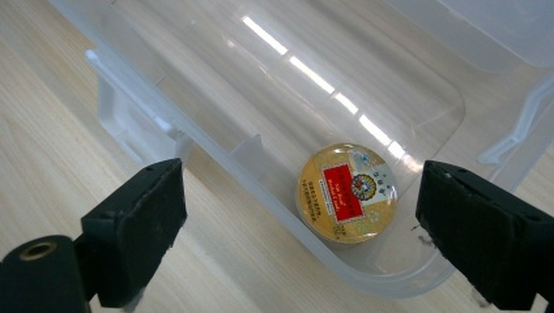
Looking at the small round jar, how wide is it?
6.8cm, roughly.
